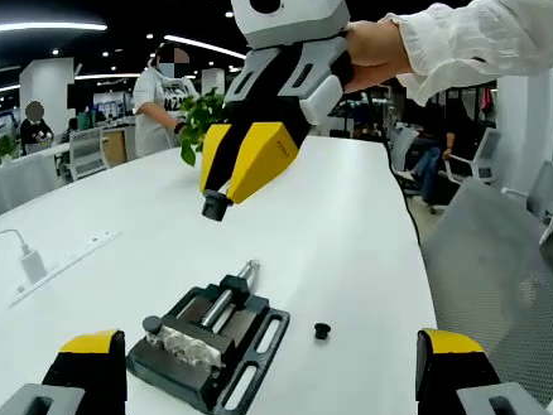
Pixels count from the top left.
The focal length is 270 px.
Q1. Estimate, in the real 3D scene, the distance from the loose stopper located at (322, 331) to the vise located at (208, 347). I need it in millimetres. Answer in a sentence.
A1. The vise located at (208, 347) lies at a distance from the loose stopper located at (322, 331) of about 126 millimetres.

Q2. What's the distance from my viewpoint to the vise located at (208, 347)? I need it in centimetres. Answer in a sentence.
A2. The vise located at (208, 347) sits 20 centimetres from the camera.

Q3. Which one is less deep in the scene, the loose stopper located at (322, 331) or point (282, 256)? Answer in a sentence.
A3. Of the loose stopper located at (322, 331) and point (282, 256), the lower depth value goes to the loose stopper located at (322, 331).

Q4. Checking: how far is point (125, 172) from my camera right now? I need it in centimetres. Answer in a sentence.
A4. From where the picture was taken, point (125, 172) is about 101 centimetres away.

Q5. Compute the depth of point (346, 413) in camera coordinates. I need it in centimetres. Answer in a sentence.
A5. The z-distance from the camera to point (346, 413) is 18 centimetres.

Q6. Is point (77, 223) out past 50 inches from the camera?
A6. No.

